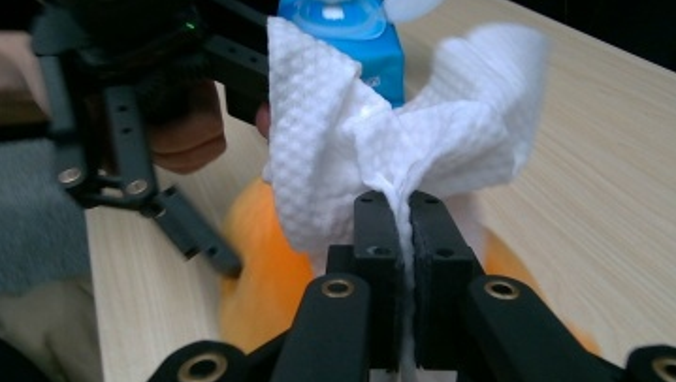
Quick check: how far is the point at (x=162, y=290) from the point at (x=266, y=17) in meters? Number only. 0.166
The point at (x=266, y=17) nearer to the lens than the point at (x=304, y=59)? no
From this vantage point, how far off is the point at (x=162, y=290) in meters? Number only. 0.246
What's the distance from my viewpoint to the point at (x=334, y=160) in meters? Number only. 0.105
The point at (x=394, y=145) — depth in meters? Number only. 0.103
